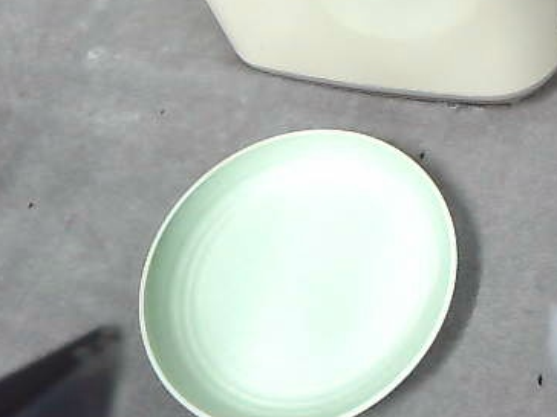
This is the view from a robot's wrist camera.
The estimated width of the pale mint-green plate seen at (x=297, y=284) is 7.8 inches.
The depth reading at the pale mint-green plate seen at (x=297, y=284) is 17.1 inches.
